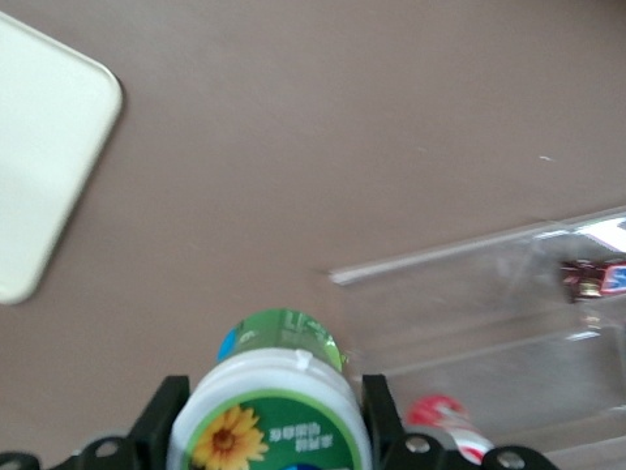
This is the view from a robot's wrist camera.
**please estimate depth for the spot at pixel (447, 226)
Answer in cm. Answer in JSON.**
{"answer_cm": 50.7}

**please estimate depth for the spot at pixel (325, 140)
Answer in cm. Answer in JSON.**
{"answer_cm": 50.4}

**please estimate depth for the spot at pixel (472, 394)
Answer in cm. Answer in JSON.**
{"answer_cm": 51.6}

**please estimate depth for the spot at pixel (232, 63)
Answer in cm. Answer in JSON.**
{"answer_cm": 50.1}

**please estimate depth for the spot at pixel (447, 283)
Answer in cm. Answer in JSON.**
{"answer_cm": 51.0}

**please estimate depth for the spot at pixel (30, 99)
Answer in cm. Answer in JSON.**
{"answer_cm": 50.6}

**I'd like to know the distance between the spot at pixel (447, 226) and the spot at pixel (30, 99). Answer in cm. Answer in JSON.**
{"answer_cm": 44.5}

